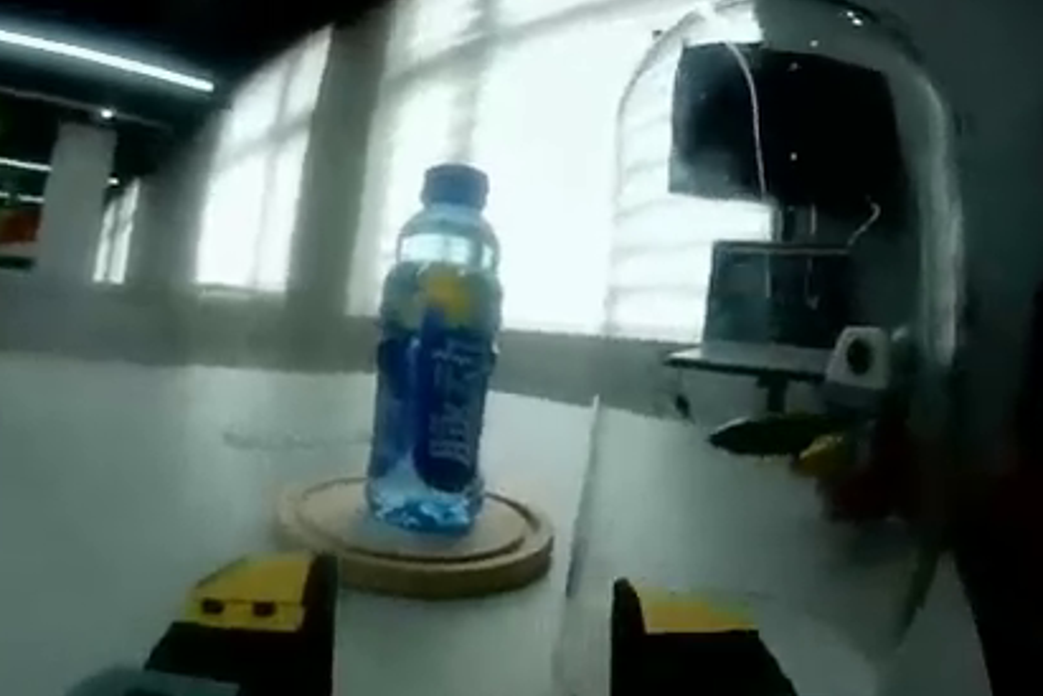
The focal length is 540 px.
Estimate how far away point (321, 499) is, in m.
0.334
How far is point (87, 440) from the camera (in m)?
0.402
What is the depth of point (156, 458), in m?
0.404
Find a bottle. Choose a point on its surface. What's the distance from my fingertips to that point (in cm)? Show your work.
Where the fingertips would meet: at (477, 545), depth ≈ 12.4 cm
Bottle: at (442, 295), depth ≈ 28.6 cm
Ahead = object depth − fingertip depth = 28.6 − 12.4 = 16.2 cm
Right of the fingertips ≈ -2.2 cm
Down from the fingertips ≈ -7.3 cm
Total distance = √(ahead² + right² + down²) = √(16.2² + (-2.2)² + (-7.3)²) = 17.9 cm
